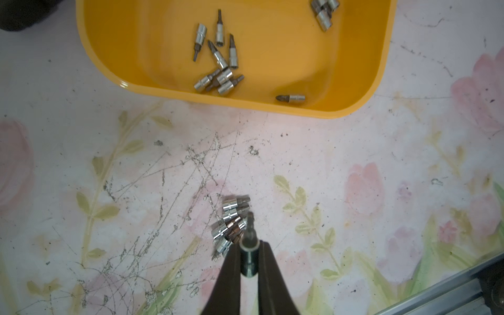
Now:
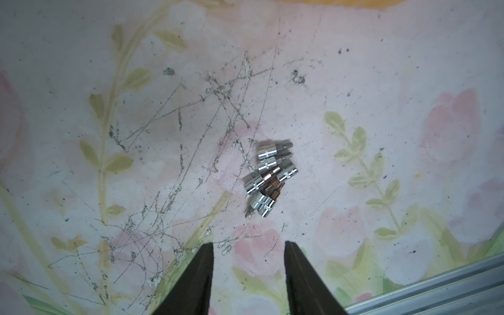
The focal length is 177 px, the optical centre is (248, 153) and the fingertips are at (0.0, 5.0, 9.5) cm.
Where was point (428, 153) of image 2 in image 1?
[352, 207]
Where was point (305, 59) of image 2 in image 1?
[258, 139]
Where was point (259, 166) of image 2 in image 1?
[223, 215]
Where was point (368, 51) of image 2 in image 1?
[301, 136]
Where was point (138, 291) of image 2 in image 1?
out of view
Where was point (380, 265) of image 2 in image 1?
[329, 304]
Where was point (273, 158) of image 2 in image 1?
[235, 209]
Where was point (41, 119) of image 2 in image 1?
[47, 174]
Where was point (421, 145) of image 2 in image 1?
[346, 201]
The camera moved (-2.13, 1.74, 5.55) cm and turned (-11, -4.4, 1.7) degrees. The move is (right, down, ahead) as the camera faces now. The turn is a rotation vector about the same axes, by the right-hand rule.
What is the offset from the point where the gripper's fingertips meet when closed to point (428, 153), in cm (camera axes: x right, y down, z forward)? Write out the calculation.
In image 1: (352, 207)
Lens distortion: small
With the camera's turn undone = (352, 207) rotated by (11, 4.4, -1.7) degrees = (368, 170)
Disparity in x = 368 - 428 = -60 px
Pixels from centre = 368 - 248 = 120 px
Depth = (focal length * move right - pixels from centre * move ahead) / disparity = (177 * (-2.13) - 120 * 5.55) / (-60) = (-377.01 - 666) / (-60) = -1043.01 / (-60) = 17.4 cm
Right of the camera = (x - centre x) * depth / focal length = (428 - 248) * 17.4 / 177 = 17.7 cm
Down from the camera = (y - centre y) * depth / focal length = (153 - 153) * 17.4 / 177 = 0.0 cm
From the fingertips = (right, down, depth) - fingertips = (17.7, 0.0, 17.4) - (0.0, 5.0, 9.5) = (17.7, -5.0, 7.9) cm
If I closed now, would that point be between the fingertips? no
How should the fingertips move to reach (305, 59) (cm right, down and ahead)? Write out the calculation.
In image 1: (258, 139)
Lens distortion: small, but non-square pixels can throw off triangulation
Depth ~ 14.9 cm
Right of the camera ~ 4.8 cm
Down from the camera ~ -7.4 cm
From the fingertips = (right, down, depth) - fingertips = (4.8, -7.4, 14.9) - (0.0, 5.0, 9.5) = (4.8, -12.4, 5.4) cm
If I closed now, would that point be between the fingertips? no
